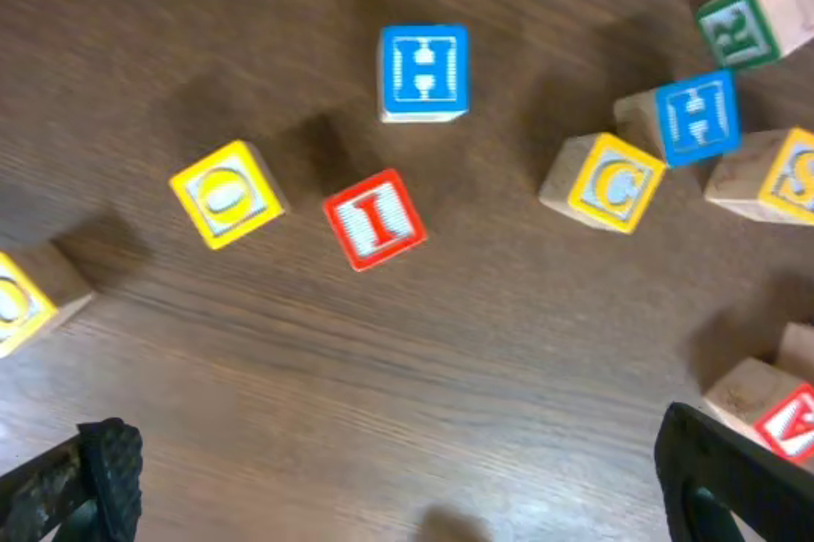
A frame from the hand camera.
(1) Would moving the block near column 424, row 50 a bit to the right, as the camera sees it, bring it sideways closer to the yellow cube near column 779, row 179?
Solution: Yes
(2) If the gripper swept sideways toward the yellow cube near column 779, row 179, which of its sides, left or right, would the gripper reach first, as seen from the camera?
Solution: Left
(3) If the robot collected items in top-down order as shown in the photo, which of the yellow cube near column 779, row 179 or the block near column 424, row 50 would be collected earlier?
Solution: The block
